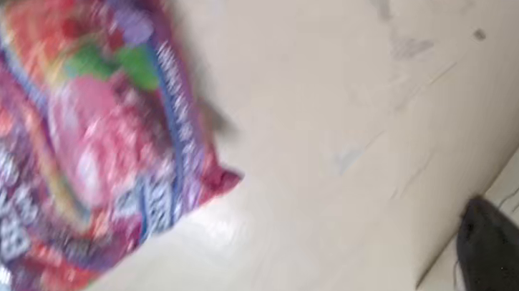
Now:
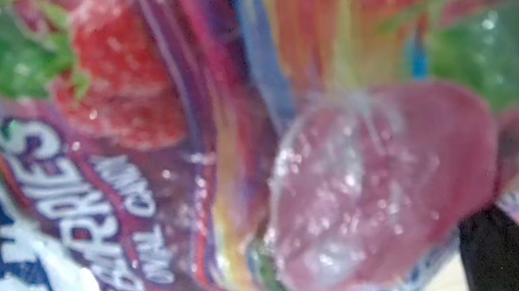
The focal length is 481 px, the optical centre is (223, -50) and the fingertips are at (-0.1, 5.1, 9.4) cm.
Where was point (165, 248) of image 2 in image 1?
[29, 200]
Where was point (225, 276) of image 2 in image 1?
[58, 207]
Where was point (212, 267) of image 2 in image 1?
[52, 204]
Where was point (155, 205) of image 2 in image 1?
[18, 170]
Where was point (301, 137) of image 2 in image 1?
[53, 115]
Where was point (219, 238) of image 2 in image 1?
[48, 179]
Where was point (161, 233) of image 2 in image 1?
[25, 188]
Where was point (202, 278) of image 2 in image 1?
[51, 216]
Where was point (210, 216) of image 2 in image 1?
[40, 166]
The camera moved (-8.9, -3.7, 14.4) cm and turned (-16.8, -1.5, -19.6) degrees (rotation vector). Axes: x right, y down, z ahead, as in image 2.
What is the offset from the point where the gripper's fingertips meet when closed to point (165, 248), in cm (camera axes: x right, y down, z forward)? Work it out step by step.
Match in image 1: (29, 200)
Lens distortion: small
With the camera's turn undone = (29, 200) rotated by (16.8, 1.5, 19.6) degrees = (15, -26)
Disparity in y = -26 - 248 = -274 px
Pixels from centre = -26 - (-50) = 24 px
Depth = (focal length · move down - pixels from centre · move ahead) / disparity = (481 · (-3.7) - 24 · 14.4) / (-274) = (-1779.7 - 345.6) / (-274) = -2125.3 / (-274) = 7.8 cm
Right of the camera ≈ -0.9 cm
Down from the camera ≈ 4.5 cm
Offset = (right, down, depth) - fingertips = (-0.9, 4.5, 7.8) - (-0.1, 5.1, 9.4) = (-0.8, -0.6, -1.6) cm
Between the fingers? maybe
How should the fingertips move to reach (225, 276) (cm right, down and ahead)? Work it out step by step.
Match in image 1: (58, 207)
Lens distortion: small
With the camera's turn undone = (58, 207) rotated by (16.8, 1.5, 19.6) degrees = (38, -12)
Disparity in y = -12 - 276 = -288 px
Pixels from centre = -12 - (-50) = 38 px
Depth = (focal length · move down - pixels from centre · move ahead) / disparity = (481 · (-3.7) - 38 · 14.4) / (-288) = (-1779.7 - 547.2) / (-288) = -2326.9 / (-288) = 8.1 cm
Right of the camera ≈ 0.0 cm
Down from the camera ≈ 5.2 cm
Offset = (right, down, depth) - fingertips = (0.0, 5.2, 8.1) - (-0.1, 5.1, 9.4) = (0.1, 0.1, -1.3) cm
Between the fingers? yes
